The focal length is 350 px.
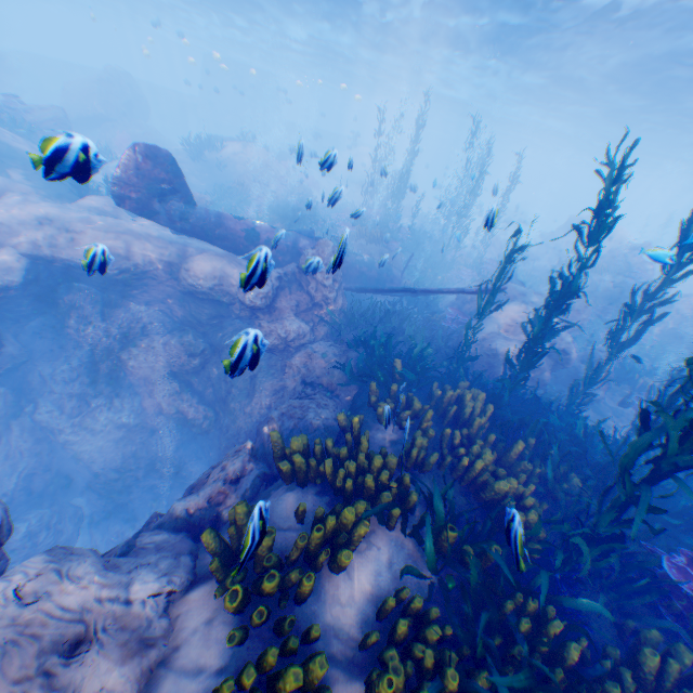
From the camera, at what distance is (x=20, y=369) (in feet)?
36.7

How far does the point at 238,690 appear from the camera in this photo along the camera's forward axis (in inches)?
119

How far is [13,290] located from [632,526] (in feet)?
46.9

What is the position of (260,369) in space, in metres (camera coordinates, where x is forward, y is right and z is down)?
(10.27, -2.55, 0.69)

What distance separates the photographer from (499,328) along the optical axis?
1098 cm

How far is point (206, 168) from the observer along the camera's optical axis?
23250 mm

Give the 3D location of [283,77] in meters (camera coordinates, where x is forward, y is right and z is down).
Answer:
(57.00, -10.42, -44.26)

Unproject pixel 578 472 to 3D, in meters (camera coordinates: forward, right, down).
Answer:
(6.35, 4.25, 2.31)

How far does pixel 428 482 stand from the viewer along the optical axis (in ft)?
17.5

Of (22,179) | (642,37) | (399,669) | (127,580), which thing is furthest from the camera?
(642,37)

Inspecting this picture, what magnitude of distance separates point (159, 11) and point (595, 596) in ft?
188

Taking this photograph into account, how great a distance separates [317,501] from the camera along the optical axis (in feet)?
15.6

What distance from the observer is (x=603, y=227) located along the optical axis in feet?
18.4

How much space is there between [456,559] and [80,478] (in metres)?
14.8

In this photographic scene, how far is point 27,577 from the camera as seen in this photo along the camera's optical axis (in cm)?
316

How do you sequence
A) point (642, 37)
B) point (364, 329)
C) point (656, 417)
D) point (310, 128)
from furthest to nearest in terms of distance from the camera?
point (310, 128)
point (642, 37)
point (364, 329)
point (656, 417)

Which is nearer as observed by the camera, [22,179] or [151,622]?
[151,622]

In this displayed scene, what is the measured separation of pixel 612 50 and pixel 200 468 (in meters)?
28.5

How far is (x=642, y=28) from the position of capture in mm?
15406

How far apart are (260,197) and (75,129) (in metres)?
16.5

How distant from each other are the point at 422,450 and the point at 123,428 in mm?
11042

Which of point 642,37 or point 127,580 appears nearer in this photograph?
point 127,580
